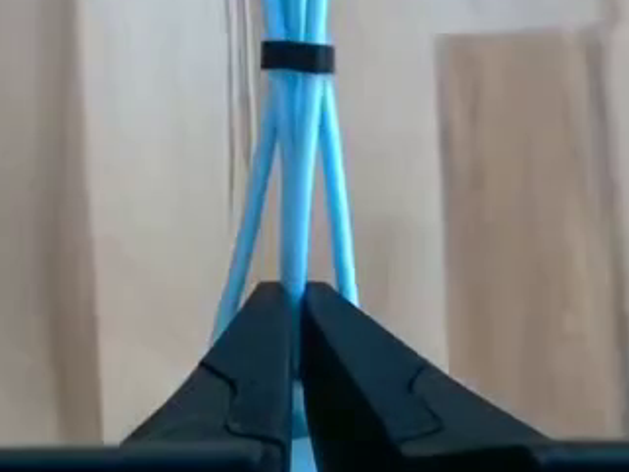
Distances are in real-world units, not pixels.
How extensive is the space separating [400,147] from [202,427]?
0.362 feet

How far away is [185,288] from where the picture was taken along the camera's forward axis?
161 millimetres

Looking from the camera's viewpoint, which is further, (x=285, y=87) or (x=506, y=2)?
(x=506, y=2)

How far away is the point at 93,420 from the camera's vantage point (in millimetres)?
164

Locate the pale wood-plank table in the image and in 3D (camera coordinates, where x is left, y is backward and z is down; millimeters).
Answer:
(543,198), at (-54, -160, -9)

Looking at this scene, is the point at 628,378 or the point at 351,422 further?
the point at 628,378

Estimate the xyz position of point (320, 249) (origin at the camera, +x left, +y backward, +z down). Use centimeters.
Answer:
(-0.1, -15.8, 0.3)

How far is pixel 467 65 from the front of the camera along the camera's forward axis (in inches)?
6.17

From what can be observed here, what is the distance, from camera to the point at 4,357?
0.533ft

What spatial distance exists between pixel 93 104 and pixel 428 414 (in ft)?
0.410

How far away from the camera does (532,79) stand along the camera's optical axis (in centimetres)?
15.7

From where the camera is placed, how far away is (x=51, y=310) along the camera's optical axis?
16.1cm

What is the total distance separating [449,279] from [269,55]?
0.270 ft

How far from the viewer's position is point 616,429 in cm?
16.4

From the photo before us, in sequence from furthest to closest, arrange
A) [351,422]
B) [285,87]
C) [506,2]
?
[506,2]
[285,87]
[351,422]

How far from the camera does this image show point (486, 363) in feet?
0.534

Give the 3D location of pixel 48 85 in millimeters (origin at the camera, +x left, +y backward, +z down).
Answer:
(69, -156, -39)
